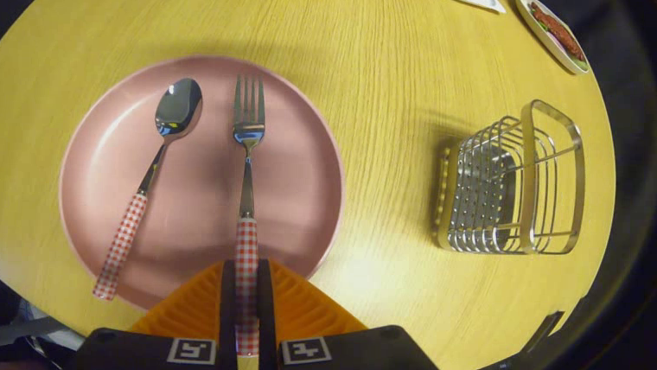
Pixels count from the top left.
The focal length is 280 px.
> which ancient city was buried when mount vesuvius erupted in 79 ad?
pompeii
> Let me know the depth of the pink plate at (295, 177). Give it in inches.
Around 8 inches.
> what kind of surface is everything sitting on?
a light wood-grain tabletop
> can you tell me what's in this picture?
a gripper with orange fingers is at a fork on a pink plate next to a spoon, with a metal wire basket off to the right and part of a dish of food in the top corner.
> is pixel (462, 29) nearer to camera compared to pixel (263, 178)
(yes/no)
No.
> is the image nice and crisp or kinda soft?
a bit soft and grainy
